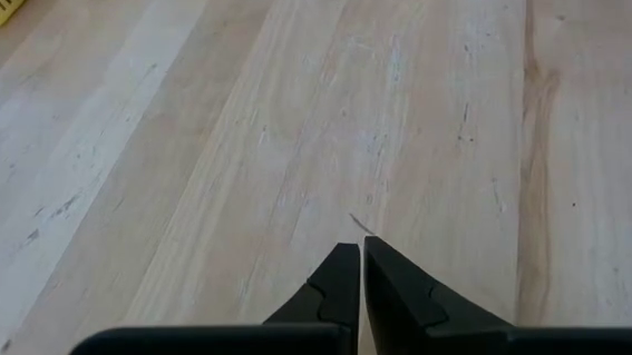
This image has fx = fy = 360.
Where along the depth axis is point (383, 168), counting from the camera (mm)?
Roughly 148 mm from the viewpoint.

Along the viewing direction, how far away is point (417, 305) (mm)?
The camera is 64 mm from point (417, 305).

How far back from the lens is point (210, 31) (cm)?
Roughly 22.2 cm.

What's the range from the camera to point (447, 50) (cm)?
The camera is 17.2 cm from point (447, 50).

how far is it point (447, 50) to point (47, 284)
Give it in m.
0.210 m

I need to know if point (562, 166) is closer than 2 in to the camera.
no

